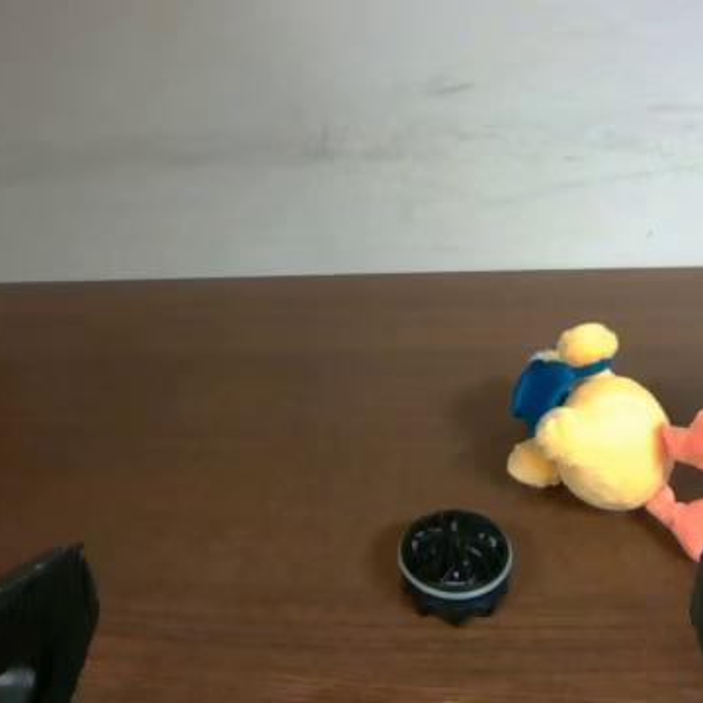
forward distance from the gripper tips along the tool axis to the yellow plush duck at column 606, row 446	0.184 metres
the yellow plush duck at column 606, row 446 lateral displacement relative to the gripper	0.100 metres to the right
